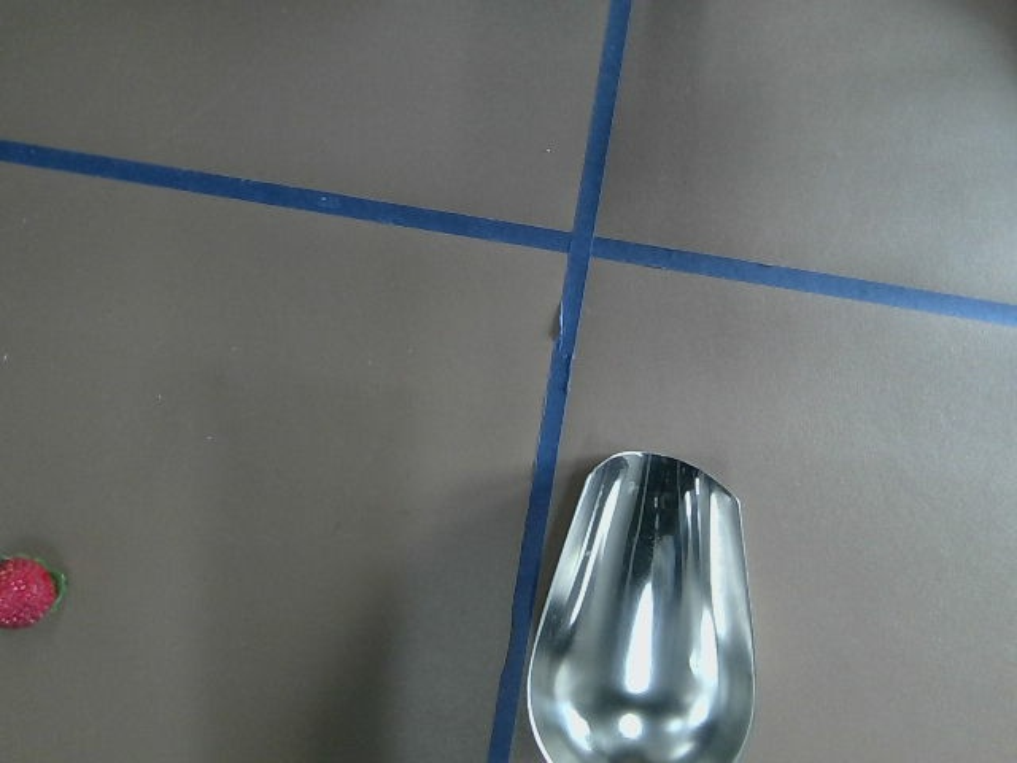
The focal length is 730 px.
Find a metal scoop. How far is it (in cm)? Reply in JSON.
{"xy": [645, 620], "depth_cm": 32.7}
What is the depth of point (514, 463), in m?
0.35
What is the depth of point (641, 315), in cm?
35.2
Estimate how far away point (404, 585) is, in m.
0.35
